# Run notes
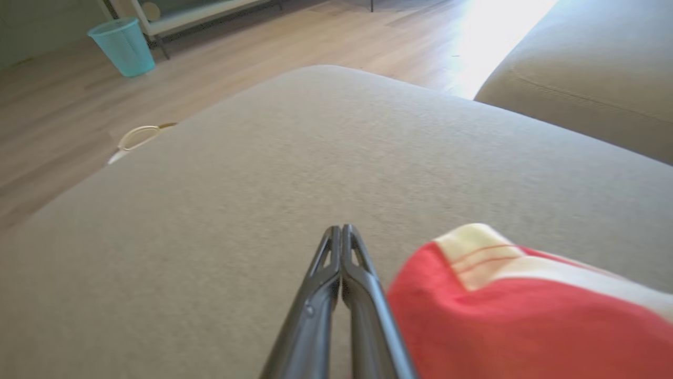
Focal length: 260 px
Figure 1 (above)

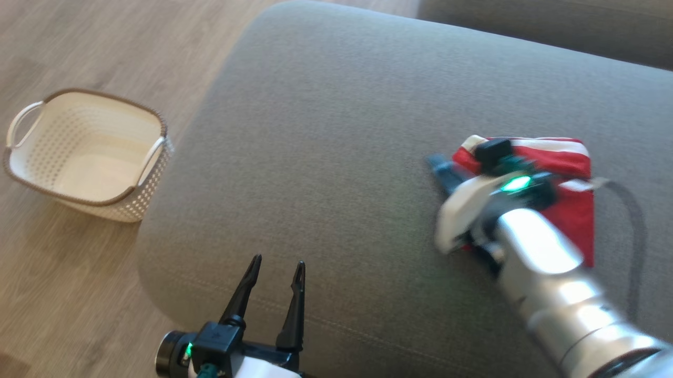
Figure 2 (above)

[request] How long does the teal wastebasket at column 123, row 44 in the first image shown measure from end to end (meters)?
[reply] 0.34 m or so.
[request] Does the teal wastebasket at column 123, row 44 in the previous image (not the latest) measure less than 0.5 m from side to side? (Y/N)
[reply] Y
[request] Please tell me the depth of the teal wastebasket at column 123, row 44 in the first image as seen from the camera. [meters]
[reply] I'd estimate 1.31 m.
